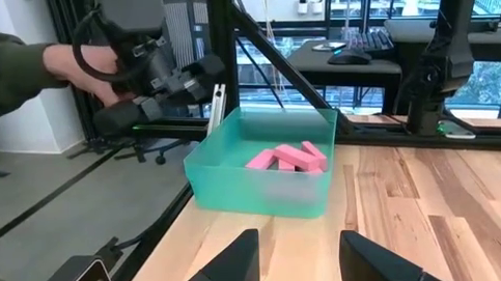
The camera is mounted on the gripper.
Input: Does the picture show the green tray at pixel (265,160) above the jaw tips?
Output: yes
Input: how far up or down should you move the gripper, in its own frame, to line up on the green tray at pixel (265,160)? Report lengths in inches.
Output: down 3.7 inches
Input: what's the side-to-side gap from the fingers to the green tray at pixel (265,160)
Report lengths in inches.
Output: left 1.2 inches
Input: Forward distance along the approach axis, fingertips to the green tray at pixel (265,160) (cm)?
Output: 42.0 centimetres
